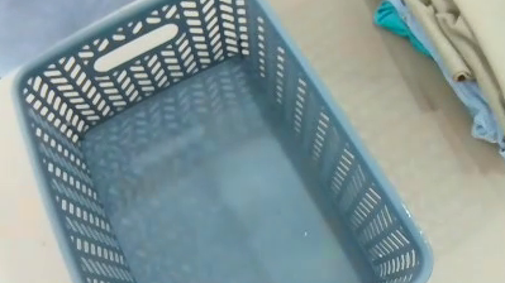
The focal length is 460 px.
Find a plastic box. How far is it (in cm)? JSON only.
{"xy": [228, 221], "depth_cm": 42.6}
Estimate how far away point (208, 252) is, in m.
0.417
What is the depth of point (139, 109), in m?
0.468
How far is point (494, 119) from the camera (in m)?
0.395
